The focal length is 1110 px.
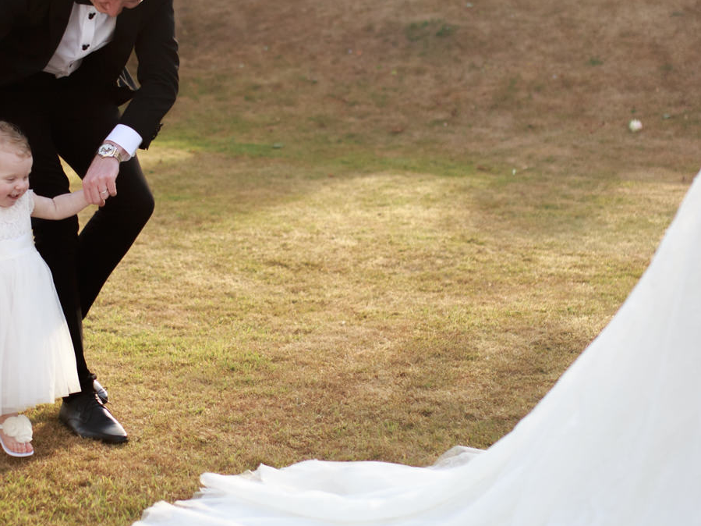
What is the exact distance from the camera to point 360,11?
44.3 ft

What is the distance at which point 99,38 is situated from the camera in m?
3.89

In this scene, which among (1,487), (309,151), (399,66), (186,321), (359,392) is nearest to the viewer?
(1,487)

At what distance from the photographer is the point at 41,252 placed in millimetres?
4089

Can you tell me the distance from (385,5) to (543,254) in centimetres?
770

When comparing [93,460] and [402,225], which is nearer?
[93,460]

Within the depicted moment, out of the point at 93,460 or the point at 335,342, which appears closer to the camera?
the point at 93,460

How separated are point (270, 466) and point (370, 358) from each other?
3.82 feet

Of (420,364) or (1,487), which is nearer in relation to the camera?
(1,487)

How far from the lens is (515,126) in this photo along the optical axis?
1057 cm

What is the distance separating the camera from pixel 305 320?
5.37m

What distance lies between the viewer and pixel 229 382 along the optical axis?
4559mm

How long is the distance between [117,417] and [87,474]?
0.51m

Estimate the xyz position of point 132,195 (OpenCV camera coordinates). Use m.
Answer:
(-0.78, -0.24, 4.05)

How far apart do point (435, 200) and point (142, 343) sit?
11.3 feet

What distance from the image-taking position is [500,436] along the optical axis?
157 inches

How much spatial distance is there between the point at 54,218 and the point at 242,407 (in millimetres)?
1008

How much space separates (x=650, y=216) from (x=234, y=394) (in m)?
3.84

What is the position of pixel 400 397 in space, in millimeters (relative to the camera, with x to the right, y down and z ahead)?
(199, 528, 4365)

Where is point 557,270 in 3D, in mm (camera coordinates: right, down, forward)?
(1159, 41, 6120)

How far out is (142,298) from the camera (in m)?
5.73

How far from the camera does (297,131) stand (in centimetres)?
1086

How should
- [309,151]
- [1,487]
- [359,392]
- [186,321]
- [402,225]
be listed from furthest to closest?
1. [309,151]
2. [402,225]
3. [186,321]
4. [359,392]
5. [1,487]
